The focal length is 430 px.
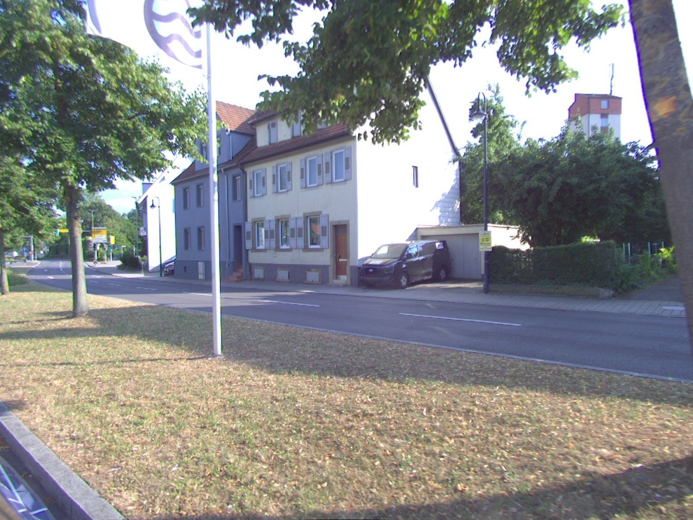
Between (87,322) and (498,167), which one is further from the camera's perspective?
(498,167)

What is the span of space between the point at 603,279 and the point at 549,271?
1566 mm

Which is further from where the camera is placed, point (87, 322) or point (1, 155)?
point (1, 155)

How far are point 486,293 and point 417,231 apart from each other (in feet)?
26.0

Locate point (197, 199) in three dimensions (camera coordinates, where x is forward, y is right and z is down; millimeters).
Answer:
(30745, -10601, -4222)

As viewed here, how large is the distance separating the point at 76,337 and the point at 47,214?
13640 mm

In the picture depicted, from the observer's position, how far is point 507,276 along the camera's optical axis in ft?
49.4

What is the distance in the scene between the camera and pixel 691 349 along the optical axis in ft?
20.9

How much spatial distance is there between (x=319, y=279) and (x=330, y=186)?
14.7 feet

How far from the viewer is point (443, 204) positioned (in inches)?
966

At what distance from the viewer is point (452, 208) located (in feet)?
82.3

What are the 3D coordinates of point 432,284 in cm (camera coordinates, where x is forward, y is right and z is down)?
(2002, 401, 109)

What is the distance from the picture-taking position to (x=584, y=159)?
46.4ft

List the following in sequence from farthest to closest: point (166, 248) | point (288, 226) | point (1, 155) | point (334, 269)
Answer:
1. point (166, 248)
2. point (288, 226)
3. point (334, 269)
4. point (1, 155)

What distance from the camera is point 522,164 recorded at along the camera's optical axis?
49.8ft

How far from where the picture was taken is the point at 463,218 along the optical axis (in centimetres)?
2850

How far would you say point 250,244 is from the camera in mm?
25907

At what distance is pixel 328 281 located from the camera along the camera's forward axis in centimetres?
2099

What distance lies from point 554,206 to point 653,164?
369 centimetres

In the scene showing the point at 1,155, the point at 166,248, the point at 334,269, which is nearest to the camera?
the point at 1,155

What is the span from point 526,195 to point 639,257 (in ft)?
16.9

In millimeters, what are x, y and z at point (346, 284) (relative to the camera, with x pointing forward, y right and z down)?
(20158, -13, 1116)

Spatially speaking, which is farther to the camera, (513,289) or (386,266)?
(386,266)
